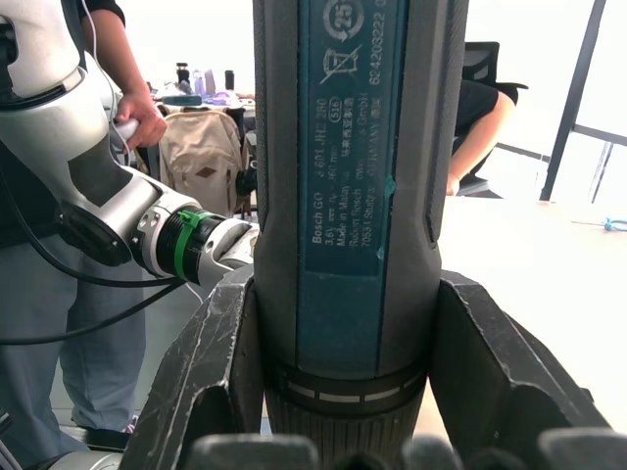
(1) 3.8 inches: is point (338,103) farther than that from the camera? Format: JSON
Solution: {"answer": false}
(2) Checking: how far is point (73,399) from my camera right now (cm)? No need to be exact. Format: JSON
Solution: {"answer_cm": 85}
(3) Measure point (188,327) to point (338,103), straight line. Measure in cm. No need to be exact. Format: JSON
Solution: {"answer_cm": 4}
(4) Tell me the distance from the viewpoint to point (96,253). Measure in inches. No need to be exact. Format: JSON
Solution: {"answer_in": 11}
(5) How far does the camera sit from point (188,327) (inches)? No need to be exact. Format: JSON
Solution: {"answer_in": 3}
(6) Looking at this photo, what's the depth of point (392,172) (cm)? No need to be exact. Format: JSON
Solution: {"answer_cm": 6}
